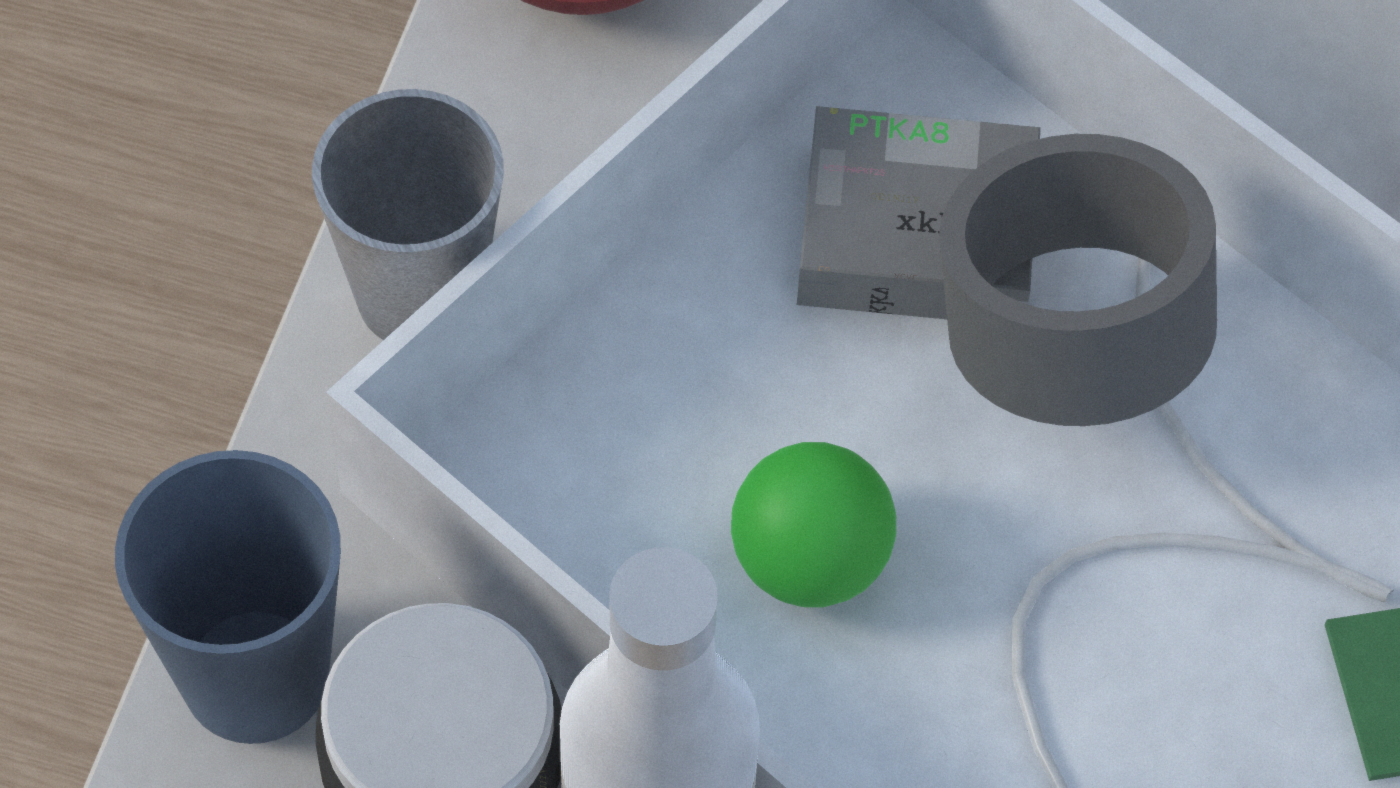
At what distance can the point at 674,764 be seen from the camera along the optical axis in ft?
3.420

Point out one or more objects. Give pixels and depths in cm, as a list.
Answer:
- cup (407, 196): 128.4 cm

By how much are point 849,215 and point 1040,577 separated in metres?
0.149

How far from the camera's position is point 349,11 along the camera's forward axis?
2.125 meters

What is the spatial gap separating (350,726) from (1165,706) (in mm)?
296

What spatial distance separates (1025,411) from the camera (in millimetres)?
1222

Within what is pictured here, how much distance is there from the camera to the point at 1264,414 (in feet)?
4.202

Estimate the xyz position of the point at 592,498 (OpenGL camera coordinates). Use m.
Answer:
(-0.038, -0.037, -1.259)

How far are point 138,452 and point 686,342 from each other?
0.759m

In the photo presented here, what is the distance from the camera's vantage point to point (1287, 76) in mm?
1353

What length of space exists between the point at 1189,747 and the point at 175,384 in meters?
0.918

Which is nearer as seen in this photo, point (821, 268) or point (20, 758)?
point (821, 268)

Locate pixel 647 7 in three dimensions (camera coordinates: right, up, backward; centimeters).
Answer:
(-2.0, 14.7, -136.2)

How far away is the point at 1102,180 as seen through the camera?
4.095 ft

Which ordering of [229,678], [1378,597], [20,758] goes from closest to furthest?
[229,678], [1378,597], [20,758]

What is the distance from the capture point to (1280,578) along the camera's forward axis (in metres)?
1.250

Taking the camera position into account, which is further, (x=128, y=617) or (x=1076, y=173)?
(x=128, y=617)

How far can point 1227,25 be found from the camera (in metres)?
1.363
